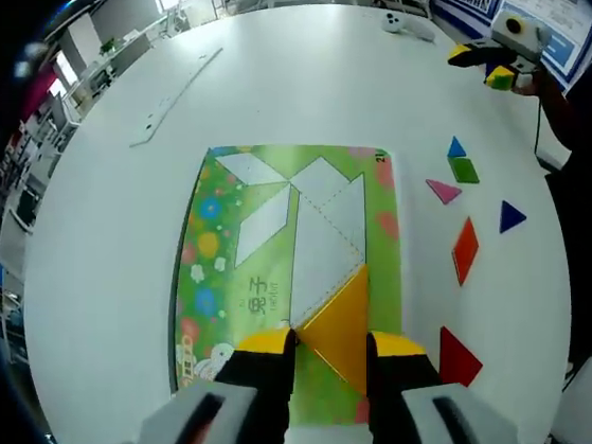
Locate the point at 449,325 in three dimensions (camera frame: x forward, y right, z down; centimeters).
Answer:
(13.0, 11.7, 8.1)

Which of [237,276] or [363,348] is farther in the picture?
[237,276]

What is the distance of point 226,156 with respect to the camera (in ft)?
0.61

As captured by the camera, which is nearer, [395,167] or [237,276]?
[237,276]

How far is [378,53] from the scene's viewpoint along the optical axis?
290mm

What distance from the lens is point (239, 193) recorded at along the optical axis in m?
0.17

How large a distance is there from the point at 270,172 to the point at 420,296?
15.2 centimetres

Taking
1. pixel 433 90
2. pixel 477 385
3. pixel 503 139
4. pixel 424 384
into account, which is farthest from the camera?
pixel 433 90

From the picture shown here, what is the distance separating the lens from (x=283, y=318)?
131 millimetres

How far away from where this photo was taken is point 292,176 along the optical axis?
0.560 ft

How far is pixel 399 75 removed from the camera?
0.837ft

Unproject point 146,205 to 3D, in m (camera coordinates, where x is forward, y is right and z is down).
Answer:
(0.214, -0.172, -0.021)

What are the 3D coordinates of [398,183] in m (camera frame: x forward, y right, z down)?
(0.183, 0.091, -0.035)

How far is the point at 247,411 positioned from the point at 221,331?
0.303ft

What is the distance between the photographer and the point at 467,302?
13.3 centimetres

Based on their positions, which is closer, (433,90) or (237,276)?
(237,276)

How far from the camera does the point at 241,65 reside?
12.30 inches

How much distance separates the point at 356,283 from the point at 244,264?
75 mm

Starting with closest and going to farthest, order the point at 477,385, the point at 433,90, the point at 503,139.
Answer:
the point at 477,385 < the point at 503,139 < the point at 433,90

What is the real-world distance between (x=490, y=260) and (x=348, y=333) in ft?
0.49

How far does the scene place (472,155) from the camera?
186 mm

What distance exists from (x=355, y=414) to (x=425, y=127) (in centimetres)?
27.9

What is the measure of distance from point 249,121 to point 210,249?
0.526 ft
